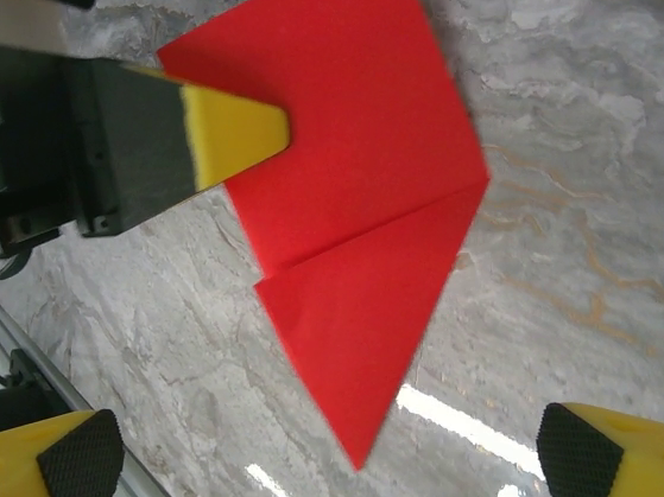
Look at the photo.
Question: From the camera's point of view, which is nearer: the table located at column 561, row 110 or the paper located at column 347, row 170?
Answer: table

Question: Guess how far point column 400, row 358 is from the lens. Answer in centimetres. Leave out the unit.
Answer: 18.3

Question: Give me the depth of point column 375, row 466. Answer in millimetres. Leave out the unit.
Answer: 192

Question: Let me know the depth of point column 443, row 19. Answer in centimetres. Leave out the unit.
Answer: 17.4

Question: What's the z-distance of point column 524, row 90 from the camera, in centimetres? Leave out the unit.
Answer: 15.4

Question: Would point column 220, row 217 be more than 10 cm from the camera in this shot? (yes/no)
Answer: Yes.

